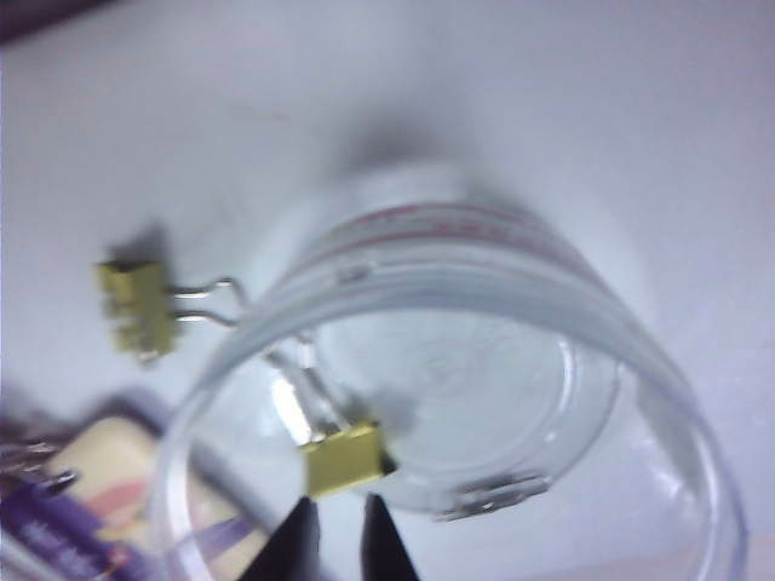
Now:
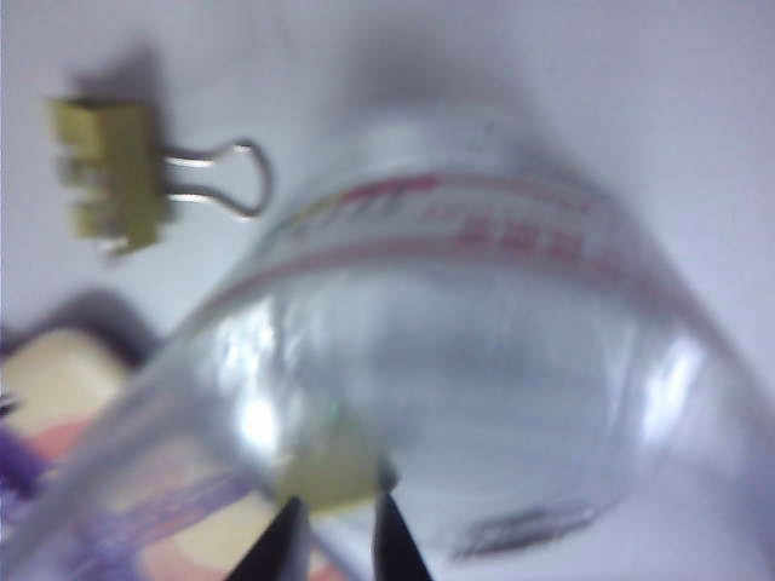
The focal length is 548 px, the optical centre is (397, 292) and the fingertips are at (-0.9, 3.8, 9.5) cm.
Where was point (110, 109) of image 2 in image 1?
[137, 269]
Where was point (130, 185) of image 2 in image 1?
[152, 315]
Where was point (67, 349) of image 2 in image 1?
[111, 432]
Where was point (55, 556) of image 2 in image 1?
out of view
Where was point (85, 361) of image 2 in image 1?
[125, 440]
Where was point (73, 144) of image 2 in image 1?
[112, 291]
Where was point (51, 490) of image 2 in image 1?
[103, 543]
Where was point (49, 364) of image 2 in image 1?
[98, 446]
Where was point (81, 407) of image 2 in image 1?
[124, 473]
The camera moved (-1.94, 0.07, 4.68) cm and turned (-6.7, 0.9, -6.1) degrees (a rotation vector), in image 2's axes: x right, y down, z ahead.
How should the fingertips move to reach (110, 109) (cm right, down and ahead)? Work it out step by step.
Same point in image 1: (137, 269)
Lens distortion: small
With the camera's turn undone = (137, 269) rotated by (6.7, -0.9, 6.1) degrees = (130, 175)
Shift in y = 175 - 109 = 66 px
Pixels from centre = 175 - 292 = -117 px
Depth = (focal length · move down - pixels from centre · move ahead) / shift = (548 · 0.07 - (-117) · 4.68) / 66 = (38.36 - (-547.56)) / 66 = 585.92 / 66 = 8.9 cm
Right of the camera = (x - centre x) · depth / focal length = (110 - 397) · 8.9 / 548 = -4.7 cm
Down from the camera = (y - centre y) · depth / focal length = (109 - 292) · 8.9 / 548 = -3.0 cm
Offset = (right, down, depth) - fingertips = (-4.7, -3.0, 8.9) - (-0.9, 3.8, 9.5) = (-3.8, -6.8, -0.6) cm
Would the fingertips close on that exact spot? no
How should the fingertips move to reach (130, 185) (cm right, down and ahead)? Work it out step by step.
Same point in image 1: (152, 315)
Lens distortion: small
With the camera's turn undone = (152, 315) rotated by (6.7, -0.9, 6.1) degrees = (143, 224)
Shift in y = 224 - 185 = 39 px
Pixels from centre = 224 - 292 = -68 px
Depth = (focal length · move down - pixels from centre · move ahead) / shift = (548 · 0.07 - (-68) · 4.68) / 39 = (38.36 - (-318.24)) / 39 = 356.6 / 39 = 9.1 cm
Right of the camera = (x - centre x) · depth / focal length = (130 - 397) · 9.1 / 548 = -4.4 cm
Down from the camera = (y - centre y) · depth / focal length = (185 - 292) · 9.1 / 548 = -1.8 cm
Offset = (right, down, depth) - fingertips = (-4.4, -1.8, 9.1) - (-0.9, 3.8, 9.5) = (-3.5, -5.6, -0.4) cm
Would the fingertips close on that exact spot? no
